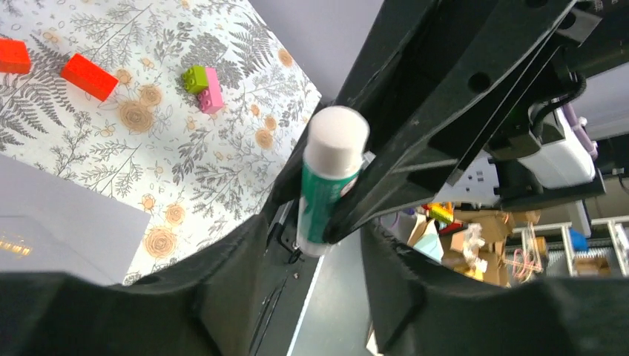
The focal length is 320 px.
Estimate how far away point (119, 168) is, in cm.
39.7
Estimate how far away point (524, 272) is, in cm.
349.8
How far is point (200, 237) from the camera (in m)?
0.455
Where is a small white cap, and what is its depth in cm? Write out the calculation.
Pixel: (339, 126)
Endpoints: (328, 174), (344, 107)
Size in the image = sqrt((344 - 328)^2 + (174 - 107)^2) = 69 px
Physical size ≈ 2.1 cm
Depth = focal length * physical size / size in the image = 320 * 2.1 / 69 = 9.7 cm
